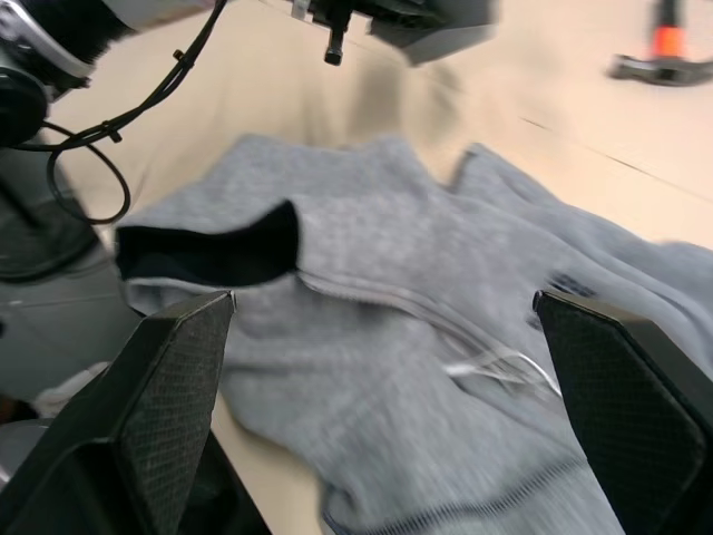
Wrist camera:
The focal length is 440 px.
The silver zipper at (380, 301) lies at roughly 22.0 cm from the camera.
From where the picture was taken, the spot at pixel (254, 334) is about 23.5 cm away.
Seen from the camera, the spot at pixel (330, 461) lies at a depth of 20.2 cm.
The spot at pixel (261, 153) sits 33.0 cm from the camera.
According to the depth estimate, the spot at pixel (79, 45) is 27.4 cm from the camera.
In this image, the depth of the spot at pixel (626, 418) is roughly 6.9 cm.
